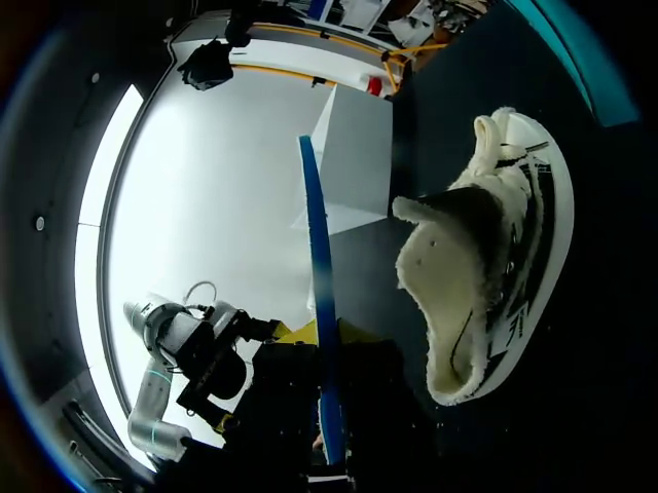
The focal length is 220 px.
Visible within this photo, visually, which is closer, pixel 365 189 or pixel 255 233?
pixel 365 189

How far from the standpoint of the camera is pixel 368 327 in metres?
0.390

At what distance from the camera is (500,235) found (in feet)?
0.277

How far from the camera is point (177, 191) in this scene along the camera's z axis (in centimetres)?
132.3

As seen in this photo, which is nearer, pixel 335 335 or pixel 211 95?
pixel 335 335

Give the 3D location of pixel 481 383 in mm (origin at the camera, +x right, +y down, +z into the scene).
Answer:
(111, 103, 105)

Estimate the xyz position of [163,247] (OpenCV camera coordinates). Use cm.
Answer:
(-126.1, 2.0, 129.4)

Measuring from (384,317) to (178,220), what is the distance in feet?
5.259

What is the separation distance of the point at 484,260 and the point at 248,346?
172.7cm

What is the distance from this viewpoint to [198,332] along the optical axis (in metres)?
0.185

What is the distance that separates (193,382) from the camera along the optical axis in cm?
15.5

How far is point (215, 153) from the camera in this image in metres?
1.403

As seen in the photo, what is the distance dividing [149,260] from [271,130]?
55.79 inches

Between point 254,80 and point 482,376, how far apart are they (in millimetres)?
2230

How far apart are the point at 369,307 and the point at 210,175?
153.5 centimetres

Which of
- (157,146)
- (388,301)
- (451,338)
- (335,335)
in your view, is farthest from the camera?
(157,146)

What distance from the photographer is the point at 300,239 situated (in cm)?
159.0

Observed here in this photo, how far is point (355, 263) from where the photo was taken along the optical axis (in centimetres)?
51.1

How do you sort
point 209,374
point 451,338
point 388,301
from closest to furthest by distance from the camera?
point 451,338, point 209,374, point 388,301

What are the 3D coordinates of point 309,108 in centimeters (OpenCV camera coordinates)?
(-17.6, -116.3, 159.3)

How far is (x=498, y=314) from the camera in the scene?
89mm

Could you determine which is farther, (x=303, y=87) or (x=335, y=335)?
(x=303, y=87)

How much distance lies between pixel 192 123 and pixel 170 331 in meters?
1.863
